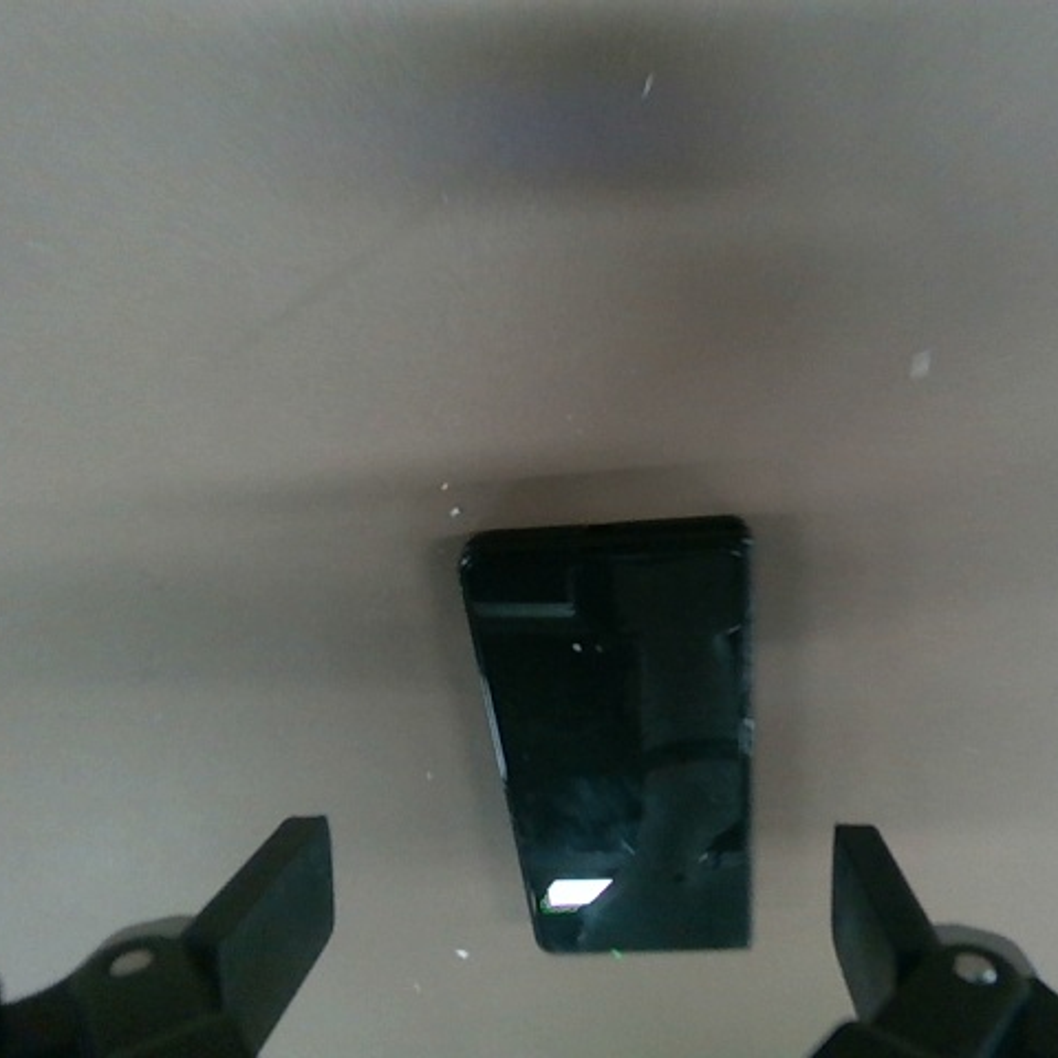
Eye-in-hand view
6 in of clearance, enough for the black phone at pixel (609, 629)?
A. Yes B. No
A
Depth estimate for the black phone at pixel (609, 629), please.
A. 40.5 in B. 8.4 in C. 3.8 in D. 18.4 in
B
